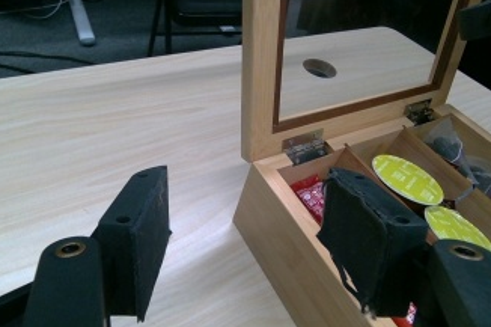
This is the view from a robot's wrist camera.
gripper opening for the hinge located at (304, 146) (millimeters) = 19
